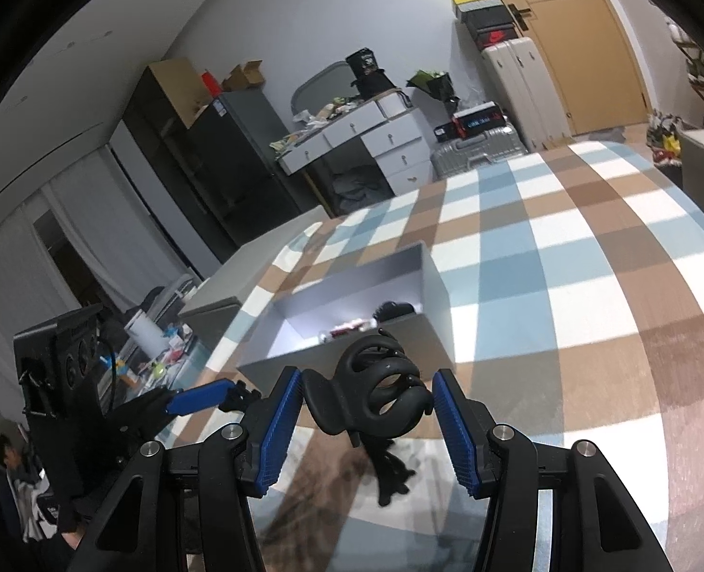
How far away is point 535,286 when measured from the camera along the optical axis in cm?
21.7

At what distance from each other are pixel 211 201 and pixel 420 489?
2.782 metres

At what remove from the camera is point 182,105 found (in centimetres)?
187.0

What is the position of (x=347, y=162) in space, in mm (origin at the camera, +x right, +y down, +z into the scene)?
(-44, -964, 2173)

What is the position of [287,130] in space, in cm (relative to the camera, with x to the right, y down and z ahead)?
(-55.0, -129.0, 216.6)

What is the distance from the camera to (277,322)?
31.9 cm

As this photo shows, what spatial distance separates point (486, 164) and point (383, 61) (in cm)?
113.1

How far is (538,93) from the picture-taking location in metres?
1.039

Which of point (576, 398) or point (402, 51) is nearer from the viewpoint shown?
point (576, 398)

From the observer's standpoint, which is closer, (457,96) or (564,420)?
(564,420)

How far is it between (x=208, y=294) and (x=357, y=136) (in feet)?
4.487

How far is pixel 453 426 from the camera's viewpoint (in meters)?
0.079

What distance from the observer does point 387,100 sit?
145.1 centimetres

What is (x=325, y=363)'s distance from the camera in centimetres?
21.6

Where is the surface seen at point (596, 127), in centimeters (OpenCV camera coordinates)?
(167.4, -114.3, 129.8)

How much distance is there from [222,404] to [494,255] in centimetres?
29.1

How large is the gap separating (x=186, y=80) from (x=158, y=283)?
86.59 inches

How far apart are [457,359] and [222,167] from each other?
92.97 inches

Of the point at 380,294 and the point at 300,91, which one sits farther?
the point at 300,91

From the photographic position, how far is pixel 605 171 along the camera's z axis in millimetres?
271

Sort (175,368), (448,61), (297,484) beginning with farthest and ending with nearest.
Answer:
(448,61)
(175,368)
(297,484)

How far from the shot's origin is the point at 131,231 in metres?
2.653

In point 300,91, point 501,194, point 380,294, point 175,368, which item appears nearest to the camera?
point 380,294
